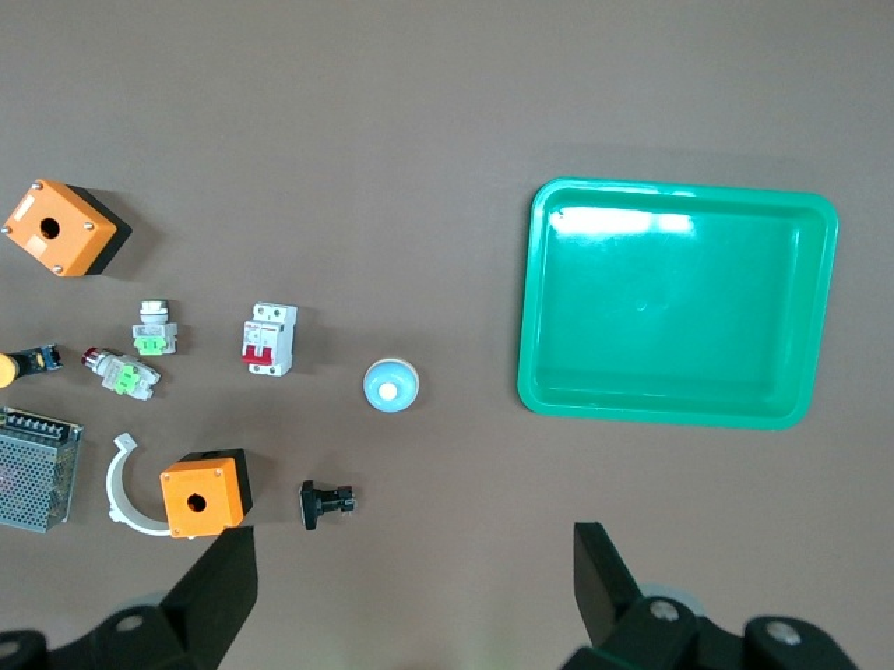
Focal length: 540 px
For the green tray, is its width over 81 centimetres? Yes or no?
No.
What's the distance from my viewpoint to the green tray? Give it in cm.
Around 61.4 centimetres.
